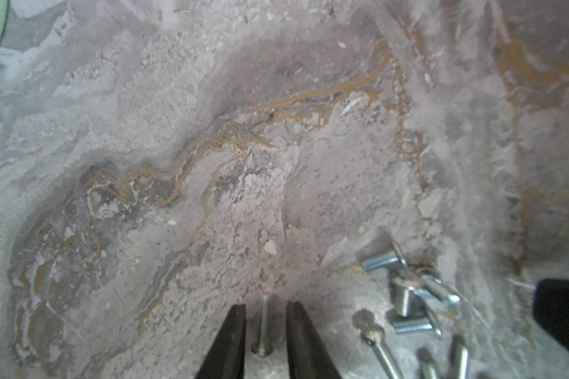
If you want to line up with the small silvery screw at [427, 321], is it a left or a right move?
right
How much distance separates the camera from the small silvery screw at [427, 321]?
about 0.087 m
